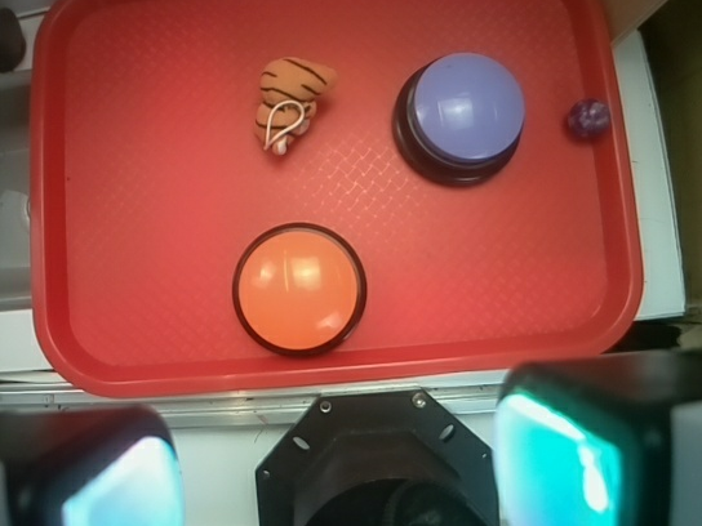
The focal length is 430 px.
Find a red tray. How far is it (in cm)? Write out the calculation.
Location: (130, 338)
Endpoints: (31, 186), (625, 155)
Size in the image = √((625 − 31)² + (186 − 155)²) = 595 px
Real size ≈ 40.3 cm
Depth = focal length × real size / size in the image = 430 × 40.3 / 595 = 29.1 cm
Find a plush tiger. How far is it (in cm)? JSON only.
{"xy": [293, 101], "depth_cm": 25.3}
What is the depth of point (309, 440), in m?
0.252
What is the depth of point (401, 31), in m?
0.295
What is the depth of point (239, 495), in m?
0.277
